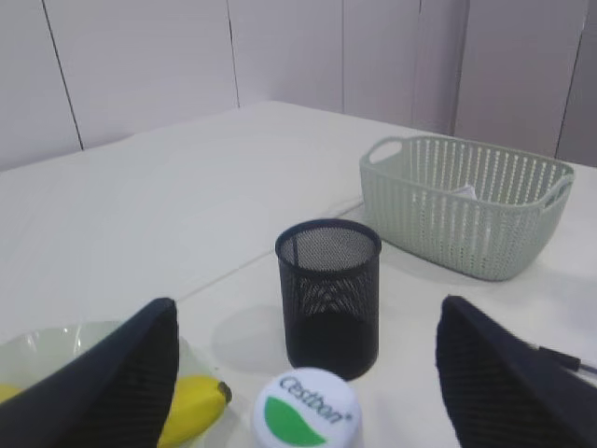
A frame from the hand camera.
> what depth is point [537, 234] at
0.45 metres
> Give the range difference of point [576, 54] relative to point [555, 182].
1.00 metres
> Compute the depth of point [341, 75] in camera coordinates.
1.45 metres
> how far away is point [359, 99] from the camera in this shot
1.55 metres
